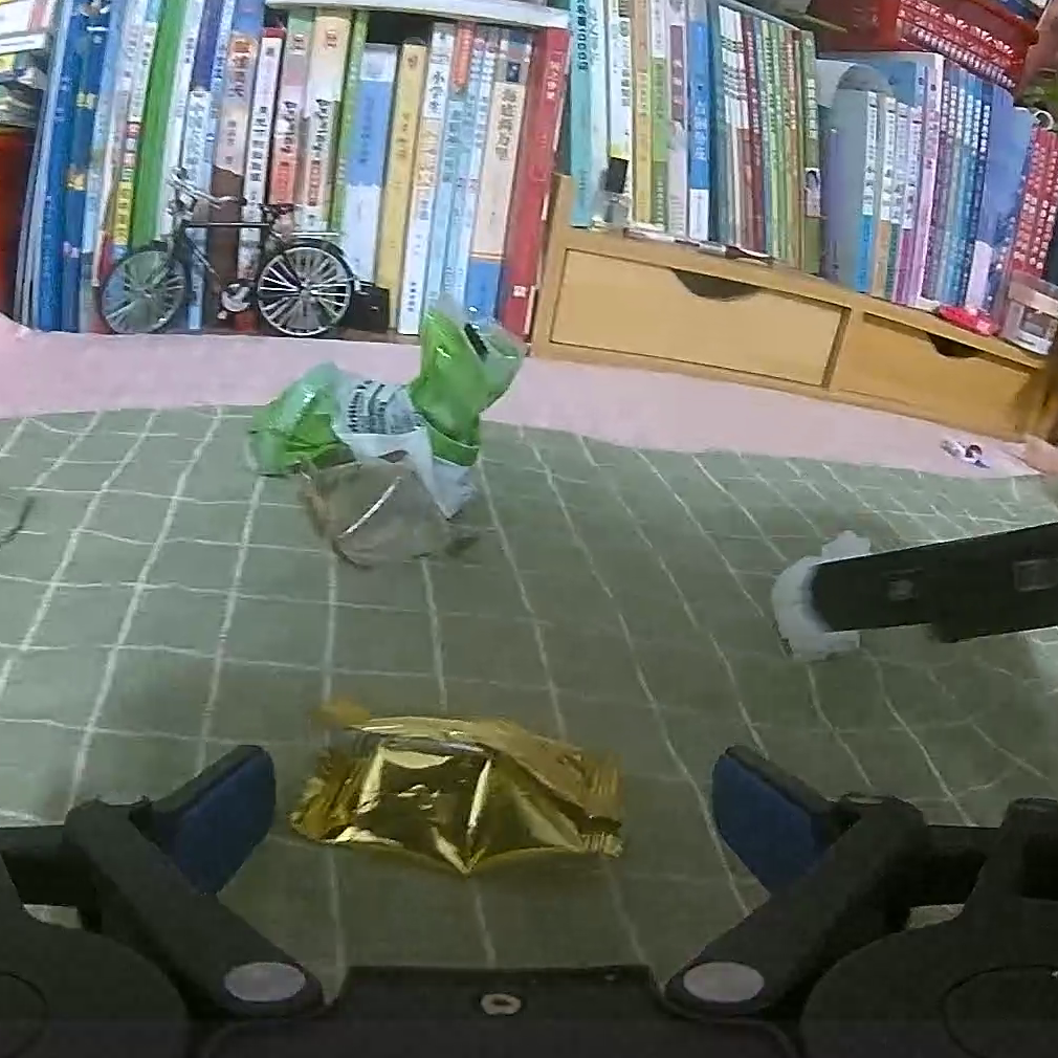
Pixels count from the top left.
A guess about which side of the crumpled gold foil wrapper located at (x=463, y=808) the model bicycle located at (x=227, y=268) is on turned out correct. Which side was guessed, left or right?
Left.
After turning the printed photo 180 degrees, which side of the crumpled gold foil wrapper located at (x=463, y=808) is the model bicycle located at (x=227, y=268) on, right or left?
Right.
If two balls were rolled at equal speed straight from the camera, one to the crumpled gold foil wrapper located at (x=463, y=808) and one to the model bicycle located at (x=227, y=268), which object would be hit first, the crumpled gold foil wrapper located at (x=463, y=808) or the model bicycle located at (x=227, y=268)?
The crumpled gold foil wrapper.
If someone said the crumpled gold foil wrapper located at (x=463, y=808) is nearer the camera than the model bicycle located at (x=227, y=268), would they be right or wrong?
Right.
